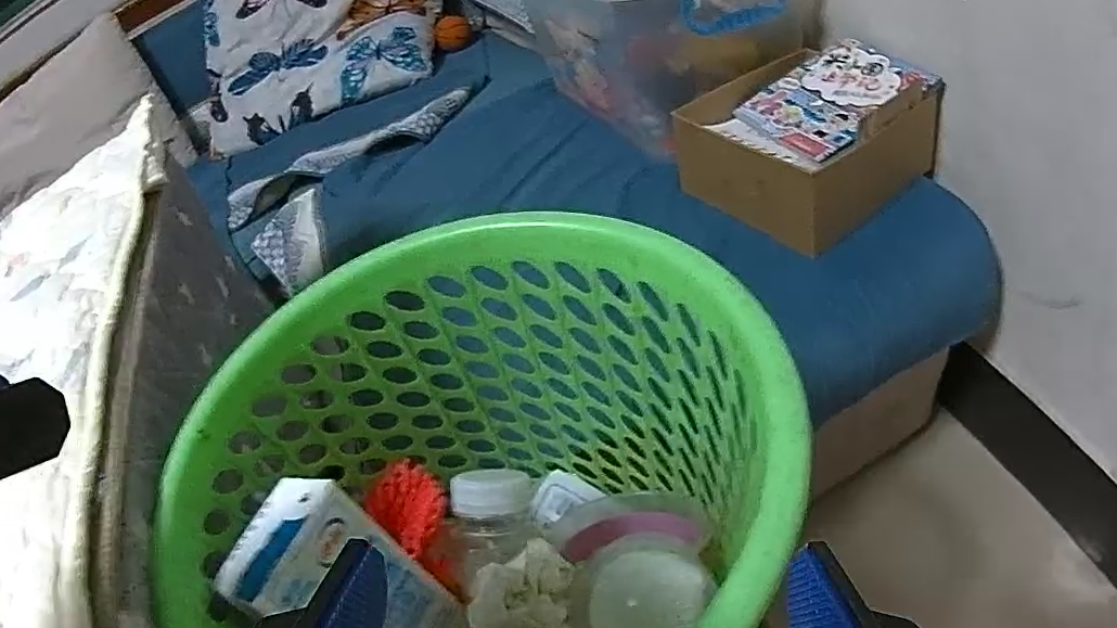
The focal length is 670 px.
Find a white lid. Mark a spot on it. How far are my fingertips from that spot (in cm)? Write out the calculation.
Where the fingertips would meet: pixel (591, 561), depth ~ 12.9 cm
White lid: pixel (480, 491), depth ~ 32.6 cm
Forward = object depth - fingertip depth = 32.6 - 12.9 = 19.7 cm
Right of the fingertips ~ -5.3 cm
Down from the fingertips ~ 2.0 cm
Total distance = sqrt(forward**2 + right**2 + down**2) = sqrt(19.7**2 + (-5.3)**2 + 2.0**2) = 20.5 cm
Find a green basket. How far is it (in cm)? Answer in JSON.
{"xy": [589, 345], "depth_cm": 35.8}
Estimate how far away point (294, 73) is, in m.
1.29
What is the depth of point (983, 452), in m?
0.85
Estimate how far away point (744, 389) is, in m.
0.26
